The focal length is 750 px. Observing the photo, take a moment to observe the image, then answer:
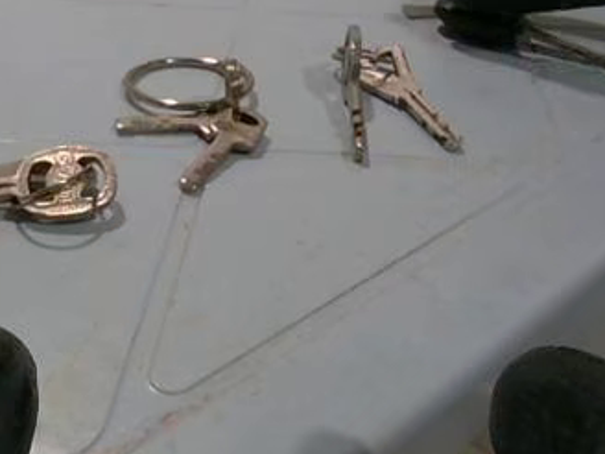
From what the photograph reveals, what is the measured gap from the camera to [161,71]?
256 mm

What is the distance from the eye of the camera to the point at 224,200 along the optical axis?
20.1 centimetres

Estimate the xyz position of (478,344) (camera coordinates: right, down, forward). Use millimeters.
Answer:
(39, 26, 171)

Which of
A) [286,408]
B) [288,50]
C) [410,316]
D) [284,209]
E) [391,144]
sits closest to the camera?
[286,408]

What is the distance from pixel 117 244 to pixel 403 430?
0.263ft

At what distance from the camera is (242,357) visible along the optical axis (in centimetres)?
15.6

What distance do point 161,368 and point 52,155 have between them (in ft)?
0.24

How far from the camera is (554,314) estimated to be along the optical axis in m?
0.19

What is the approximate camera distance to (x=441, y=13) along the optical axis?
0.31 meters

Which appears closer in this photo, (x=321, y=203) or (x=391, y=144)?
(x=321, y=203)

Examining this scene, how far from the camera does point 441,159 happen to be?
0.771ft

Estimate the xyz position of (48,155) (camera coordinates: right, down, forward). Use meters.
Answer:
(-0.066, -0.019, 0.191)

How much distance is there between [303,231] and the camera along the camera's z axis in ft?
0.64

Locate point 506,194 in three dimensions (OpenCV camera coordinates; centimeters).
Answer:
(5.7, -0.9, 22.3)

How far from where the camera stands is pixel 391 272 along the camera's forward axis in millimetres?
186

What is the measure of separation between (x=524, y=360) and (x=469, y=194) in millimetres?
123

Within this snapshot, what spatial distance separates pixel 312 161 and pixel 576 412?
145mm

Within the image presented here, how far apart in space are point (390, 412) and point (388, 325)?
0.03 m

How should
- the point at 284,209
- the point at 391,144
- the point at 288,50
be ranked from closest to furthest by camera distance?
the point at 284,209 → the point at 391,144 → the point at 288,50

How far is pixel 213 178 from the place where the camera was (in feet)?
0.69

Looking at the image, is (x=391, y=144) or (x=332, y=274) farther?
(x=391, y=144)

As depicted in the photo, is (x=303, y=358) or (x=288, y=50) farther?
(x=288, y=50)

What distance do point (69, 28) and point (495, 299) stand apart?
0.604 ft
